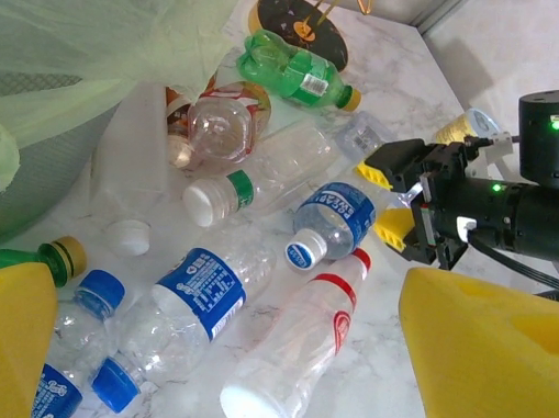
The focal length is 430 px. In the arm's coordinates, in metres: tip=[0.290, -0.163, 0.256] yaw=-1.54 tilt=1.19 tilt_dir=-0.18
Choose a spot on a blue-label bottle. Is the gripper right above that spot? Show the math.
Blue-label bottle: pixel (198, 298)
Going straight down, the gripper lands at: (68, 385)
Error right in the picture ≈ 0.072 m
Error up in the picture ≈ 0.058 m
Picture right, in the arm's axes = (cos(yaw), sin(yaw)) = (cos(-1.54), sin(-1.54)) = (0.031, -1.000)
Picture up, in the arm's axes = (-sin(yaw), cos(yaw)) = (1.000, 0.031)
Move = error right × picture right + error up × picture up = 0.072 × (0.031, -1.000) + 0.058 × (1.000, 0.031) = (0.060, -0.070) m
New position = tip + move = (0.290, -0.163) + (0.060, -0.070) = (0.350, -0.233) m
Length of the move = √(0.060² + (-0.070)²) = 0.092 m
Lined up (within 0.02 m)? 0.092 ≥ 0.02, so no
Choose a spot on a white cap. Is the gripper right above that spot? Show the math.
White cap: pixel (203, 203)
Going straight down, the gripper lands at: (68, 385)
Error right in the picture ≈ 0.079 m
Error up in the picture ≈ 0.141 m
Picture right, in the arm's axes = (cos(yaw), sin(yaw)) = (cos(-1.54), sin(-1.54)) = (0.031, -1.000)
Picture up, in the arm's axes = (-sin(yaw), cos(yaw)) = (1.000, 0.031)
Move = error right × picture right + error up × picture up = 0.079 × (0.031, -1.000) + 0.141 × (1.000, 0.031) = (0.143, -0.075) m
New position = tip + move = (0.290, -0.163) + (0.143, -0.075) = (0.433, -0.238) m
Length of the move = √(0.143² + (-0.075)²) = 0.161 m
Lined up (within 0.02 m)? 0.161 ≥ 0.02, so no
